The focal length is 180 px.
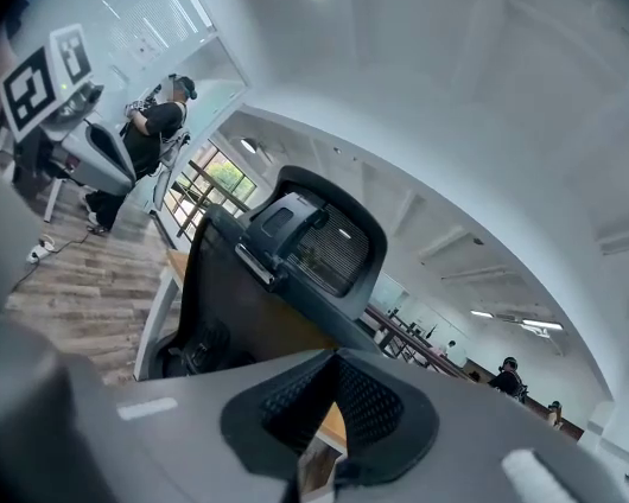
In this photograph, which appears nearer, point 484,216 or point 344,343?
point 344,343

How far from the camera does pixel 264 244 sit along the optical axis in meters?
0.271

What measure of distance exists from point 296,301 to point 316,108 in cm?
239.3

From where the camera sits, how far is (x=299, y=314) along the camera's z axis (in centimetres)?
28.1

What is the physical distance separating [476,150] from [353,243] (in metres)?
1.948

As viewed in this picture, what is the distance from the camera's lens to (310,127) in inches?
72.91

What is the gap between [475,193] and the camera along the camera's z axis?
1.192m

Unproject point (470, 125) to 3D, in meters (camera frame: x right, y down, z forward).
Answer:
(1.502, -1.307, 1.196)

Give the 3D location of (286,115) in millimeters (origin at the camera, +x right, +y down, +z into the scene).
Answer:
(-381, -1696, 1972)

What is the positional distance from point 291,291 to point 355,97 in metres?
2.377

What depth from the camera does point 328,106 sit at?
181.0 centimetres

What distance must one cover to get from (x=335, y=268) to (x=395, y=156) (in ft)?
5.326

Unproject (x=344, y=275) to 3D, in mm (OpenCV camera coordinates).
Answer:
(58, 47, 338)

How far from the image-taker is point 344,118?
5.614 ft

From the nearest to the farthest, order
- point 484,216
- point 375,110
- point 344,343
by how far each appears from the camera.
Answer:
point 344,343 → point 484,216 → point 375,110

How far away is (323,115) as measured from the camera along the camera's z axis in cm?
180.6

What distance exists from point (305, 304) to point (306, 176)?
0.228 m

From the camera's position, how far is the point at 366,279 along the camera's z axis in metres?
0.331

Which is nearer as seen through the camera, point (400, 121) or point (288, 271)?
point (288, 271)

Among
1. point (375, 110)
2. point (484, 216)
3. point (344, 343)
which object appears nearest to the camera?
point (344, 343)

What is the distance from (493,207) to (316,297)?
183.8cm

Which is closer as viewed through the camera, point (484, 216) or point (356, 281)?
point (356, 281)

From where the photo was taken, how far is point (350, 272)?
1.104 ft
